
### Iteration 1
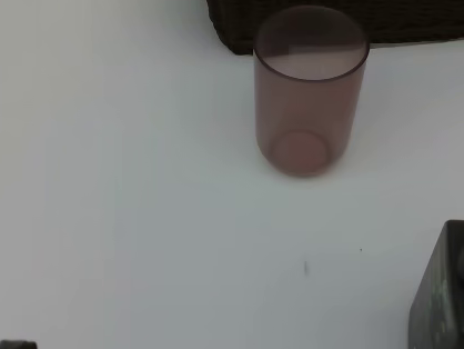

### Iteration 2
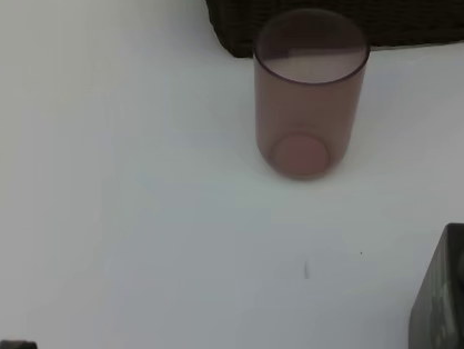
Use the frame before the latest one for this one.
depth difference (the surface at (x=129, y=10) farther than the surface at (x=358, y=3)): 8.1 cm
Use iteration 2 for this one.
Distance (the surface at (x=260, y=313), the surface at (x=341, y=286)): 5.0 cm
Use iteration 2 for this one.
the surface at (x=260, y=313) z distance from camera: 37.7 cm
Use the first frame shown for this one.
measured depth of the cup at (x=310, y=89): 37.0 cm
